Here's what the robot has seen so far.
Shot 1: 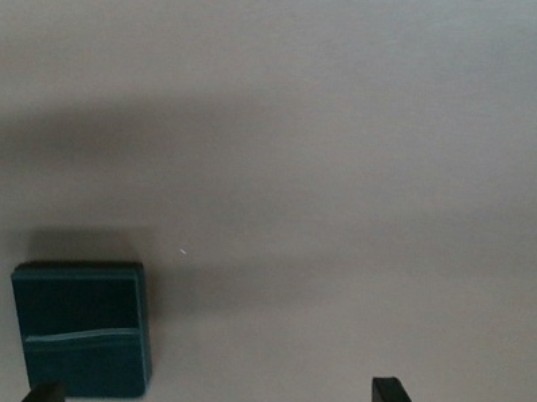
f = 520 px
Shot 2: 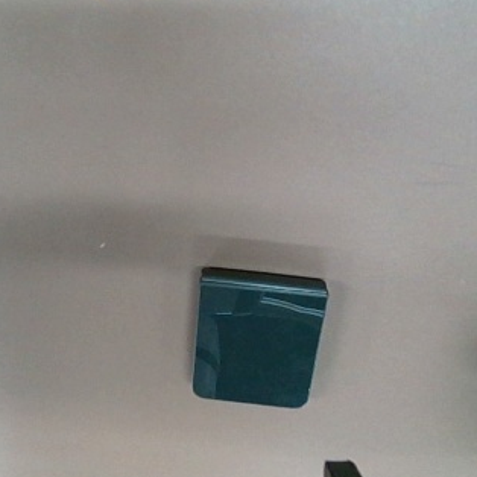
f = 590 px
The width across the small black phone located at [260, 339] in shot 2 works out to 7 cm.
